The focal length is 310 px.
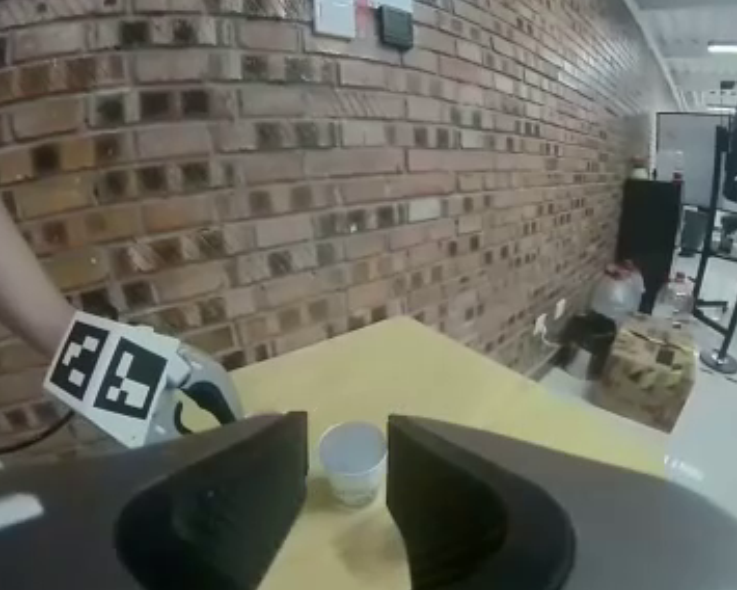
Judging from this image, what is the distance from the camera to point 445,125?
2.358 feet

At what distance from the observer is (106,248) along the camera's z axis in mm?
401

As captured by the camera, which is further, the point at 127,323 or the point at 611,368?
the point at 611,368

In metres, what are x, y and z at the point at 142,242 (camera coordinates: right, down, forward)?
(-0.365, -0.079, 0.431)

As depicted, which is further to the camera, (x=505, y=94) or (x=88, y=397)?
(x=505, y=94)

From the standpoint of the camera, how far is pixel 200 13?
351 mm

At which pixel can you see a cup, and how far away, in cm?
[351,460], 35.8 cm

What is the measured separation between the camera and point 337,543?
0.972 feet

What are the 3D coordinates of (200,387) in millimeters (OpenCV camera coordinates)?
(-164, 94, 283)

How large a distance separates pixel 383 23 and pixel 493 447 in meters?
0.755

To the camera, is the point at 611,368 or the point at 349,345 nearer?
the point at 349,345

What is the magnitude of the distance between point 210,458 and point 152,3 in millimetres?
623

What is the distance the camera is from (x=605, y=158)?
1470mm

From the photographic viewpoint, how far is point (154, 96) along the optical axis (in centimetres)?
36.7

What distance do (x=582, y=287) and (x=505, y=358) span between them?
837 millimetres

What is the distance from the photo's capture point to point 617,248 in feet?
6.362

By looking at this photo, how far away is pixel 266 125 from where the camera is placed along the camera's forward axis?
0.485 m

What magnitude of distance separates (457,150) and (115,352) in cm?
83.6
